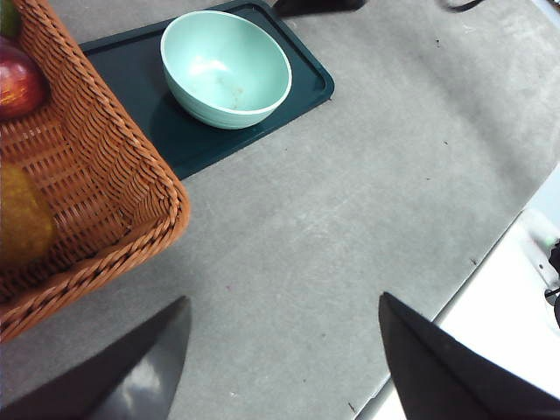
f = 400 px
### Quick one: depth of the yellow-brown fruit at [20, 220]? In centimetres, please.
Looks like 24.9 centimetres.

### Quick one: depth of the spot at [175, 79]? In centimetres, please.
Looks like 33.8 centimetres.

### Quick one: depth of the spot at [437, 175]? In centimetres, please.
Looks like 48.8 centimetres.

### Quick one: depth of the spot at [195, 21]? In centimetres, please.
Looks like 38.0 centimetres.

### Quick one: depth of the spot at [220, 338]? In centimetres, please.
Looks like 31.6 centimetres.

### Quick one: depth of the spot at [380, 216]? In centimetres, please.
Looks like 42.8 centimetres.

